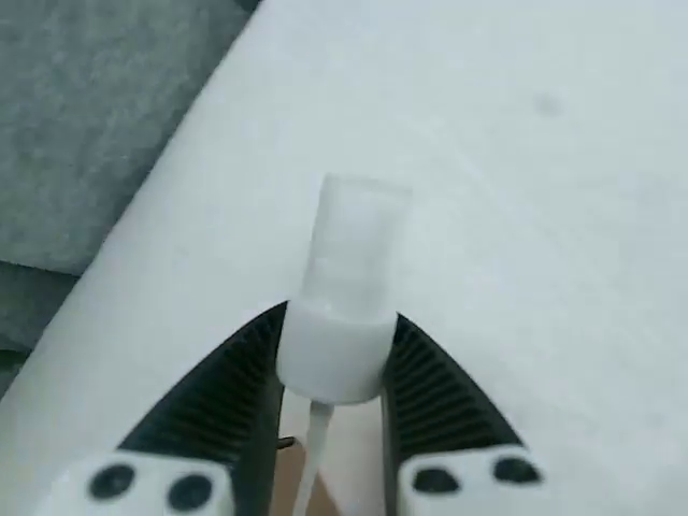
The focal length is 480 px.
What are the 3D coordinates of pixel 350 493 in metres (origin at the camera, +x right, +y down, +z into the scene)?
(-0.001, 0.084, 0.174)

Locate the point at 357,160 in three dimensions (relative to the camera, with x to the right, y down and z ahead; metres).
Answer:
(0.002, -0.041, 0.201)

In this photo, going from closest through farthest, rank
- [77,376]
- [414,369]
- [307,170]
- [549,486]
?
[549,486]
[414,369]
[307,170]
[77,376]

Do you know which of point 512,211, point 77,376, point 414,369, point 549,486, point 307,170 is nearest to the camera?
point 549,486

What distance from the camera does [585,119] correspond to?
5.90 inches

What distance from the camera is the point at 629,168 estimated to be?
0.461 ft

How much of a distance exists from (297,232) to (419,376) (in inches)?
4.87

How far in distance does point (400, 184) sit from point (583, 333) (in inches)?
3.28

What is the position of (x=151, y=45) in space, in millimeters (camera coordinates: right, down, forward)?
(-100, -105, 241)

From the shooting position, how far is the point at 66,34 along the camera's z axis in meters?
0.22

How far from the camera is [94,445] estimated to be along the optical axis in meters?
0.27

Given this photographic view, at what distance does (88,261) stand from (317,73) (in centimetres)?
19.0

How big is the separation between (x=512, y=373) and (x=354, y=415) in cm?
6.2

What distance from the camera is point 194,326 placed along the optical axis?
24.6 cm

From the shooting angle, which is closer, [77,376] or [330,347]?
[330,347]

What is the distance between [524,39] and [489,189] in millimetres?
53

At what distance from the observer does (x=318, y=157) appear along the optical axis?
8.47 inches

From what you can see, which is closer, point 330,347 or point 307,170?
point 330,347

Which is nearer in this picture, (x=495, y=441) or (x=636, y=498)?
(x=495, y=441)

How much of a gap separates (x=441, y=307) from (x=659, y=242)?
0.07m

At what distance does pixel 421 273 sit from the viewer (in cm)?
17.2

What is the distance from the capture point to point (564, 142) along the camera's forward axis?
0.15 metres

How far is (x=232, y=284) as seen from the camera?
23.4 centimetres
